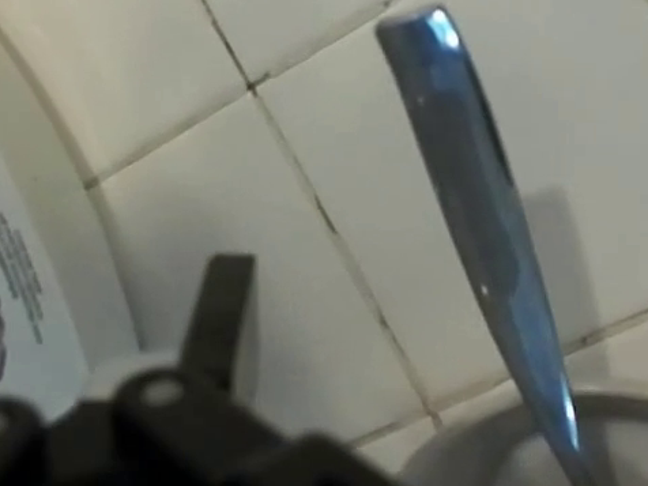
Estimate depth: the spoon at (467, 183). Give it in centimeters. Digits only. 19.7
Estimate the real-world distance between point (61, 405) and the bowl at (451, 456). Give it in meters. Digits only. 0.116
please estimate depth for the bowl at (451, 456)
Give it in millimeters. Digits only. 305
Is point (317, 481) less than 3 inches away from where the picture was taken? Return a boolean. false
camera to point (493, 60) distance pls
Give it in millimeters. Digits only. 275
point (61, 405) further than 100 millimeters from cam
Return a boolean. true
